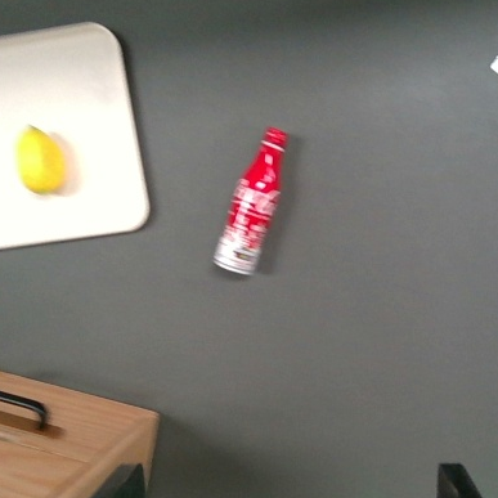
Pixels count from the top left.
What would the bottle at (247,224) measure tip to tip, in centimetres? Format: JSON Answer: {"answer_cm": 18.9}
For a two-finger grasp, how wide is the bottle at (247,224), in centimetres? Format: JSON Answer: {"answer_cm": 5.3}
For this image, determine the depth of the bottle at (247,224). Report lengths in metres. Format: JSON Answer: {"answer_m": 0.624}
